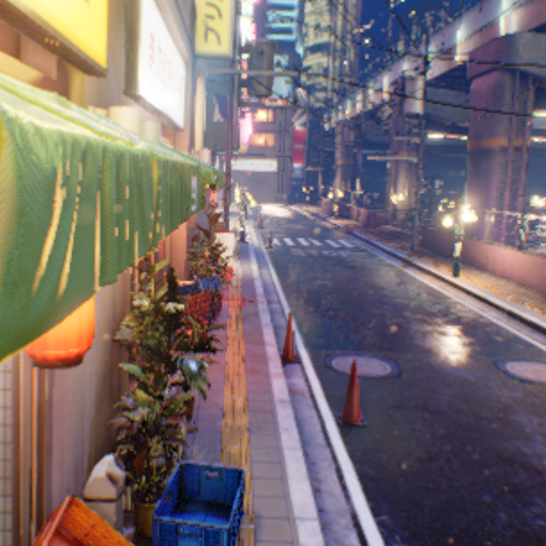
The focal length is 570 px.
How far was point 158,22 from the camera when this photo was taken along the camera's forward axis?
24.1ft

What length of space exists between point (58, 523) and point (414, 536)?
11.0 feet

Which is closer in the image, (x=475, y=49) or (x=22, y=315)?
(x=22, y=315)

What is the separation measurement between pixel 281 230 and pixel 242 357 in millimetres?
26811

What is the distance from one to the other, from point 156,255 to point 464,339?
6892 millimetres

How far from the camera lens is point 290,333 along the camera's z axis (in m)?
10.6

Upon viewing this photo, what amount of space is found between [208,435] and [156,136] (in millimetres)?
3612

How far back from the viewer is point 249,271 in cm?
1903

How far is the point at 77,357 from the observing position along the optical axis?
3.52 meters

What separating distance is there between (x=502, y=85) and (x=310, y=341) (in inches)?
679

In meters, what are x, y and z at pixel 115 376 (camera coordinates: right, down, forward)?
(-1.83, 1.16, 6.56)

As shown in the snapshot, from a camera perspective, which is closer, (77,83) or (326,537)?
(77,83)

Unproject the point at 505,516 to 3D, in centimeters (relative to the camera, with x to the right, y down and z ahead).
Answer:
(233, 244, 627)

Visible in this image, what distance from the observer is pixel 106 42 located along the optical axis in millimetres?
4572

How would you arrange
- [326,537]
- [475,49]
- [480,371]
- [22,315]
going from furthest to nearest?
[475,49] → [480,371] → [326,537] → [22,315]

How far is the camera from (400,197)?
1463 inches

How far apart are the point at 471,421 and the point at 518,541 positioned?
2.80 metres

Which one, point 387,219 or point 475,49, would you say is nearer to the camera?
point 475,49

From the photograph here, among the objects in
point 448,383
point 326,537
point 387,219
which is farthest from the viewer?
point 387,219

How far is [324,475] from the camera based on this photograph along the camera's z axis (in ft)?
22.2

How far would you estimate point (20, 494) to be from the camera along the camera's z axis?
4182 millimetres

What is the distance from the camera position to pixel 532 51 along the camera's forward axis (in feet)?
75.9

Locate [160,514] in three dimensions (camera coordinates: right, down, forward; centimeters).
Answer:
(-98, 201, 495)
